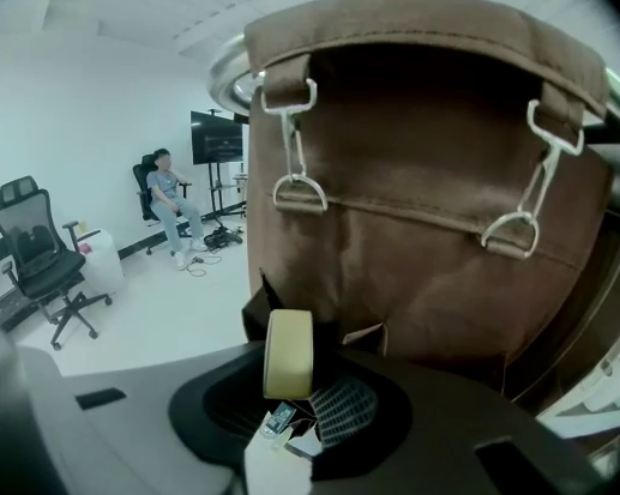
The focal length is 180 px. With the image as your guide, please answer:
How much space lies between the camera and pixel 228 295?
1521mm

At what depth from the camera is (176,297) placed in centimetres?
138.4

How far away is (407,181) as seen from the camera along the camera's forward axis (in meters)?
0.082

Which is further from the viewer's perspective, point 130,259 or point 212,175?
point 212,175

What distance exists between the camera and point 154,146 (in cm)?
175.7

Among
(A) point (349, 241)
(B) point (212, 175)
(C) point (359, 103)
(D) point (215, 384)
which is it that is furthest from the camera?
(B) point (212, 175)

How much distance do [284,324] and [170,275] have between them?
7.082ft

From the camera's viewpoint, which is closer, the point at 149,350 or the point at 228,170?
the point at 149,350

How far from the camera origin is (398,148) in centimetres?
7.7

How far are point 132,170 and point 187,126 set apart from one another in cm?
109.8

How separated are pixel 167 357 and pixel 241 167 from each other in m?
3.425

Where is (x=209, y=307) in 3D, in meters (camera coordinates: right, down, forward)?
(-0.862, 0.519, 1.371)

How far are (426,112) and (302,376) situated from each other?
138 mm

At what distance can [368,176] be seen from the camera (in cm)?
8.9

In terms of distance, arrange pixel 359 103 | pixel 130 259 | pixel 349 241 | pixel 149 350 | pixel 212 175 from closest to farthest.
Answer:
1. pixel 359 103
2. pixel 349 241
3. pixel 149 350
4. pixel 130 259
5. pixel 212 175

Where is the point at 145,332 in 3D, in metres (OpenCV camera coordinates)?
(-1.281, 0.674, 1.010)

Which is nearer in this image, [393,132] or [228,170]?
[393,132]

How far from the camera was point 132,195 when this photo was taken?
65.60 inches

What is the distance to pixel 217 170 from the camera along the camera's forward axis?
2784 mm

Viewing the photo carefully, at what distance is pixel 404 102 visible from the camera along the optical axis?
0.066m

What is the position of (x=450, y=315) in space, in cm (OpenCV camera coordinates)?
(9.5, 4.5, 10.2)

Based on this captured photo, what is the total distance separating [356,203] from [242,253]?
2.235 m

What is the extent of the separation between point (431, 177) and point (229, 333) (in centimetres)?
145.9
